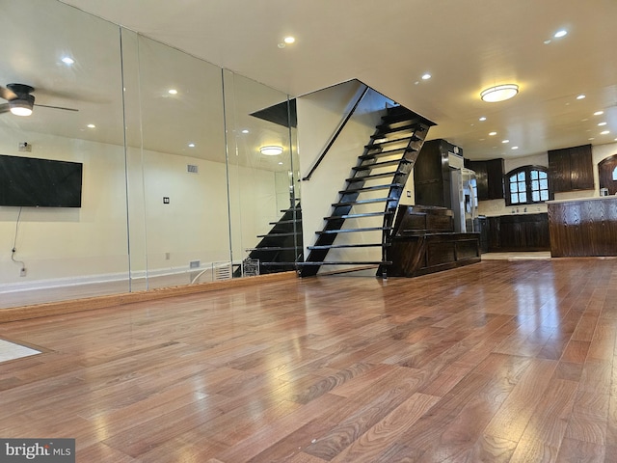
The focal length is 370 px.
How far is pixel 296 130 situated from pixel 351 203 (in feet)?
4.64

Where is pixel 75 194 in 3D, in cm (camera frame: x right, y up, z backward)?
(-334, 53, -526)

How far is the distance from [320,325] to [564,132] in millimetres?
8733

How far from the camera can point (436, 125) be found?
7.36 meters

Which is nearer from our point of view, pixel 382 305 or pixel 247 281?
pixel 382 305

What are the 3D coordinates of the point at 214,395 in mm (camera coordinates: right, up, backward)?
(-313, -548, -1223)

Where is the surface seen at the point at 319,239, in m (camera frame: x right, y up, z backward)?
(0.17, -0.13, -5.64)

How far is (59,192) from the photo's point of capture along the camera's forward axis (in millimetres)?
5129

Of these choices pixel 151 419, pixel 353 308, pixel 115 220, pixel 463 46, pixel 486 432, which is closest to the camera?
pixel 486 432

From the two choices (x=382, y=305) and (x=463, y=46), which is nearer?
(x=382, y=305)

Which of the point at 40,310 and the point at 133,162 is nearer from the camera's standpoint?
the point at 40,310

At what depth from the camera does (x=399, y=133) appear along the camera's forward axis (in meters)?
7.07

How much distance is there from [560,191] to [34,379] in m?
11.7

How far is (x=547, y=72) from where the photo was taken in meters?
5.04

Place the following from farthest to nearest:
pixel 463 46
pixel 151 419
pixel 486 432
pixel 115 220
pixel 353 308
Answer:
pixel 115 220 > pixel 463 46 > pixel 353 308 > pixel 151 419 > pixel 486 432

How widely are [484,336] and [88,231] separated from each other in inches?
204

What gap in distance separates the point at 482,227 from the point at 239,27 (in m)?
8.95

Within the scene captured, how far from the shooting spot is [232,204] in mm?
5352

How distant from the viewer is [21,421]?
1.09m

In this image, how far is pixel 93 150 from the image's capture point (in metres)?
5.27

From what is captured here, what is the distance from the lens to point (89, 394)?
1.29 meters

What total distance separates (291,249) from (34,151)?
3501 mm

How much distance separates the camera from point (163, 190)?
568 centimetres
